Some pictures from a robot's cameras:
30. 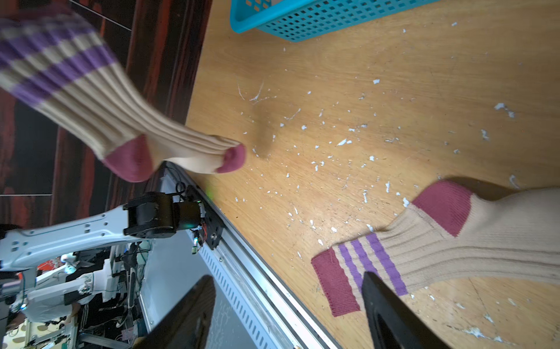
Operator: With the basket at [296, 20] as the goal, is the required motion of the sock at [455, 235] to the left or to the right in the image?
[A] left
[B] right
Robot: A
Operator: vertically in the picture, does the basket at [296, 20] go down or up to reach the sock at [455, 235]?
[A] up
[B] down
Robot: B
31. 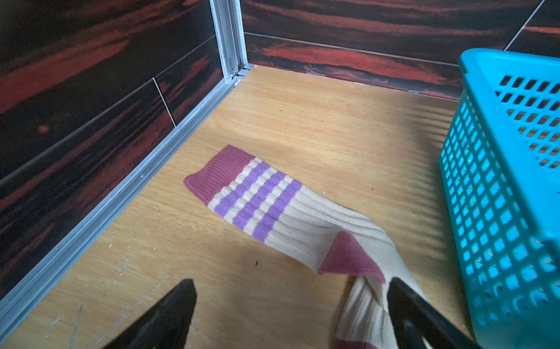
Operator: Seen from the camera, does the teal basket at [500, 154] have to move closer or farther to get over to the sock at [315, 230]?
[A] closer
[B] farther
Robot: B
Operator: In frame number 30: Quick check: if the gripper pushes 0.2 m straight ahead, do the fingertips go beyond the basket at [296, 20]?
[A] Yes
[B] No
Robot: B
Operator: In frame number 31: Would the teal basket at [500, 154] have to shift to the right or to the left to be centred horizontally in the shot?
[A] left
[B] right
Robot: A
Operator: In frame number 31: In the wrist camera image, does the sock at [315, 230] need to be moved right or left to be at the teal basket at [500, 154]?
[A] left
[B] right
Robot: B
